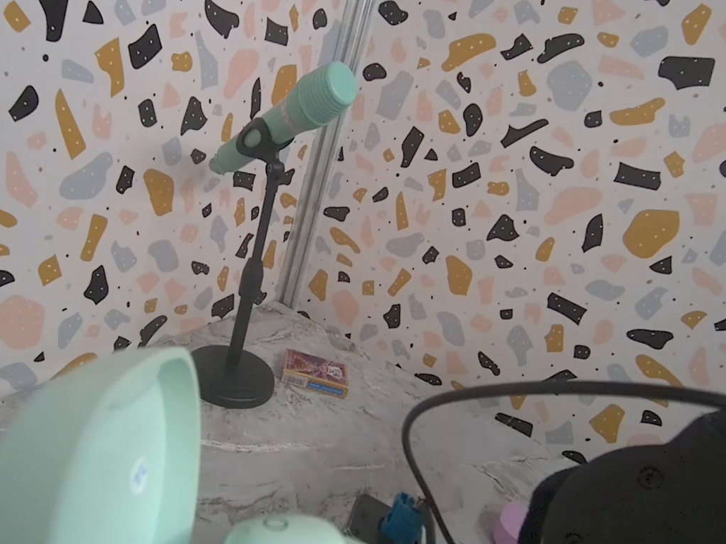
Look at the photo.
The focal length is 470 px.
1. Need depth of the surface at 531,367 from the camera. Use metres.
~0.771 m
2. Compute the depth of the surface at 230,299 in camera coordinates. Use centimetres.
~76.0 cm
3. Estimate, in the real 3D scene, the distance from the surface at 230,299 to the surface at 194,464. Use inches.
~27.4 in
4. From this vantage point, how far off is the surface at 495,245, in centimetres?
~77.4 cm
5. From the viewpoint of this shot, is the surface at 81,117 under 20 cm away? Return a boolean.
False
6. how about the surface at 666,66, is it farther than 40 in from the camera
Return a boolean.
False
